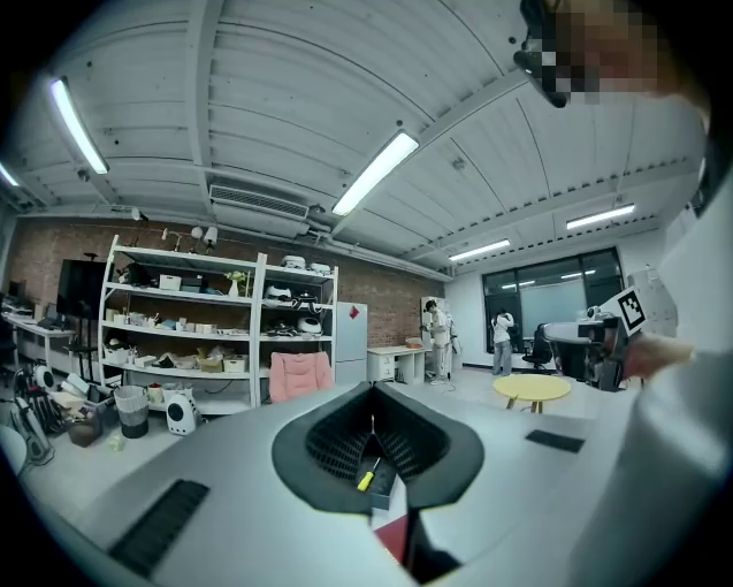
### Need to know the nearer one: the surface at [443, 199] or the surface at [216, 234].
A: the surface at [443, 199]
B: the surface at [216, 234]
B

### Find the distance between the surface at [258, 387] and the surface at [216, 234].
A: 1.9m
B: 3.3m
A

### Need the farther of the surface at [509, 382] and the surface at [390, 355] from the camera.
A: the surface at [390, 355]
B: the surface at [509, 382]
A

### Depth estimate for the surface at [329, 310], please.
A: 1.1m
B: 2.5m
B

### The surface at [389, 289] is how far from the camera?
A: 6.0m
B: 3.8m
B

